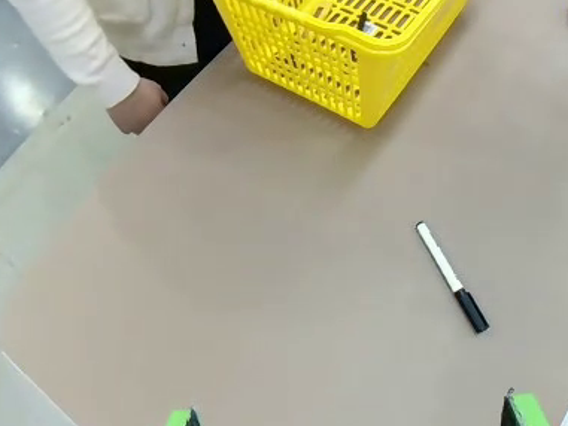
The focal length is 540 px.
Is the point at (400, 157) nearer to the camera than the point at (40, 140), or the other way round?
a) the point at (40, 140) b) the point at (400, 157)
b

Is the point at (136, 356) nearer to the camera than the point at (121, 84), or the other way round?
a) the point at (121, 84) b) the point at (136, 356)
b

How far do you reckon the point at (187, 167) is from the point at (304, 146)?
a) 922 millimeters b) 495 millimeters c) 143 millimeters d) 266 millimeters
c

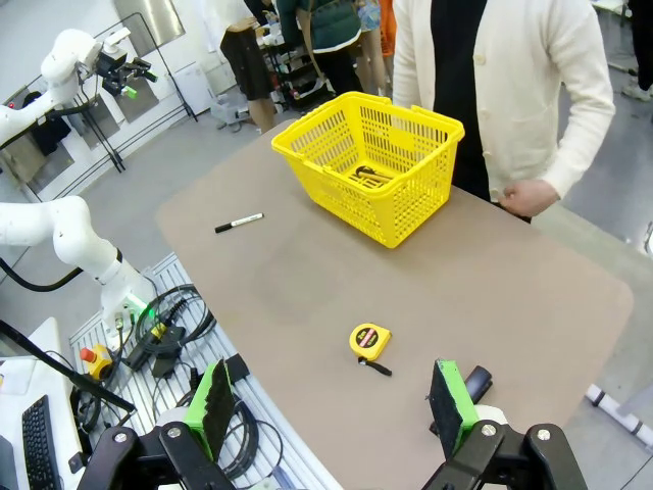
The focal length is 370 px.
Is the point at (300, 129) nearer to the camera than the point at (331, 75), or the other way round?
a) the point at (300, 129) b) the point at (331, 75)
a

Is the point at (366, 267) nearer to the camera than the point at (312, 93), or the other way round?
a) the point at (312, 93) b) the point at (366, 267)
b

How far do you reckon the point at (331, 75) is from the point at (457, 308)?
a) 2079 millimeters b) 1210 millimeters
a

